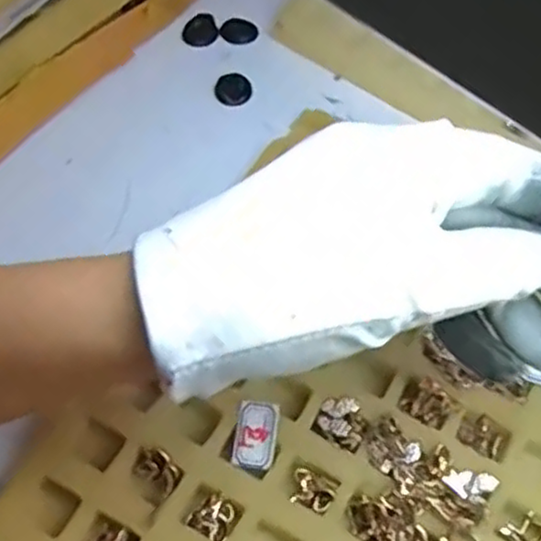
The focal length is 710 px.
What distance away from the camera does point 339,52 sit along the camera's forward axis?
0.400 m

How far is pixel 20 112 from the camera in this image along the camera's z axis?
324 mm

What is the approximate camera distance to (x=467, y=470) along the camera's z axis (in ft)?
0.876

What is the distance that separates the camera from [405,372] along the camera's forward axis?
0.286m

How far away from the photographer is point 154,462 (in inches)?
10.33

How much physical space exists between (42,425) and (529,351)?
17.6cm

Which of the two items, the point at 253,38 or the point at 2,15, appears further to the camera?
the point at 253,38

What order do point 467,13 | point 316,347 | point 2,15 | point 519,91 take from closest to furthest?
point 316,347 < point 2,15 < point 467,13 < point 519,91

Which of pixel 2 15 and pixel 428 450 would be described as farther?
pixel 2 15

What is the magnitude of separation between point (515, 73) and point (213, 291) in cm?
60.7

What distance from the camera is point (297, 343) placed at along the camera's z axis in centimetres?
18.1

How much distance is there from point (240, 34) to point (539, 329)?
25.5cm

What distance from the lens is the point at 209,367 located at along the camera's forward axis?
18.5 cm

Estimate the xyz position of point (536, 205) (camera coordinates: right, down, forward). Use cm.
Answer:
(7.3, -1.8, 19.3)

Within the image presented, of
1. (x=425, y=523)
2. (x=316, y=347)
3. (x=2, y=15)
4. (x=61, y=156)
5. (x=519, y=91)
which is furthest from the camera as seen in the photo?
(x=519, y=91)

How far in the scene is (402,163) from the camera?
0.191 m

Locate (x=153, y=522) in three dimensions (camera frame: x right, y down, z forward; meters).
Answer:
(-0.040, 0.086, 0.248)

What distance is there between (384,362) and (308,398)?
1.38 inches

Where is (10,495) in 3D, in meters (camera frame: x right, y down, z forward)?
(-0.092, 0.079, 0.255)

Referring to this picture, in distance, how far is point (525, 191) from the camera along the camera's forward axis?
0.190 m

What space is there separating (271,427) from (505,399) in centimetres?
9.4

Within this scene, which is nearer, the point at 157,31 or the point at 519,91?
the point at 157,31

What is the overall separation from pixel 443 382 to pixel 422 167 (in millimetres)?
120
